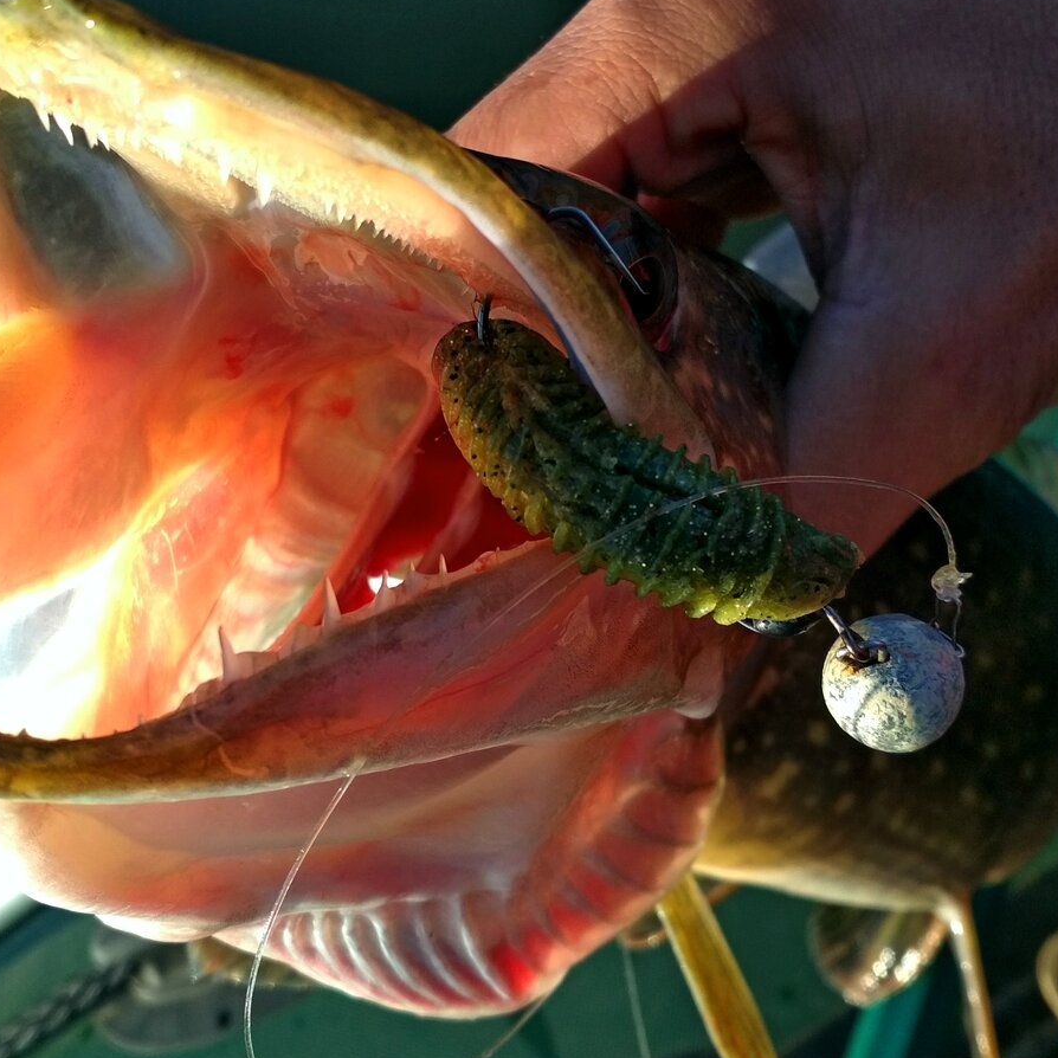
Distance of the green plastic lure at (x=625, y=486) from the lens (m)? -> 0.246 m
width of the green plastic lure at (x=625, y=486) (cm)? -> 1.9 cm
